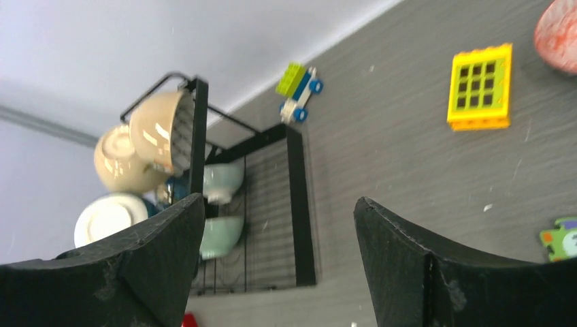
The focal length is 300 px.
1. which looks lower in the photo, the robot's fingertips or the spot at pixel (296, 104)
the robot's fingertips
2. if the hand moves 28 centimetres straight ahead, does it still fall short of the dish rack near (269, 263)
no
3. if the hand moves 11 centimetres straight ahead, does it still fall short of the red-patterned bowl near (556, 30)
yes
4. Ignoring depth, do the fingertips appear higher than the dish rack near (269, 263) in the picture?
yes
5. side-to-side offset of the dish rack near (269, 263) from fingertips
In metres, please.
left by 0.024 metres
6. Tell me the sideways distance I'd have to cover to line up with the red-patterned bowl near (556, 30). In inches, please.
right by 11.8 inches
